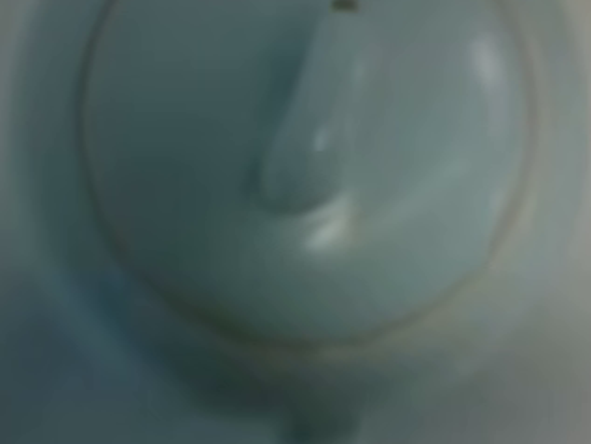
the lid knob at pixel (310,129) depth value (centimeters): 19
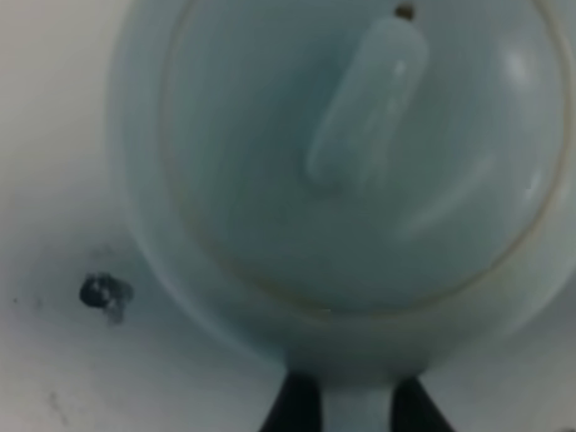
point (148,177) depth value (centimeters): 16
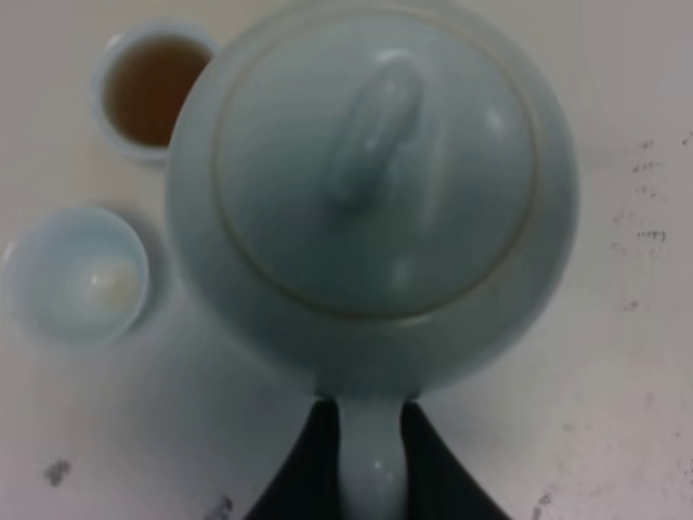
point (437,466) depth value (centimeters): 10
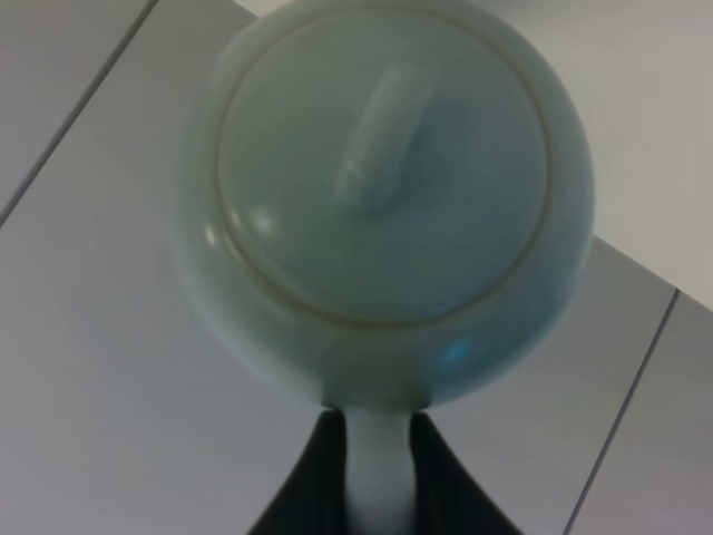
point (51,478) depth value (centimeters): 37
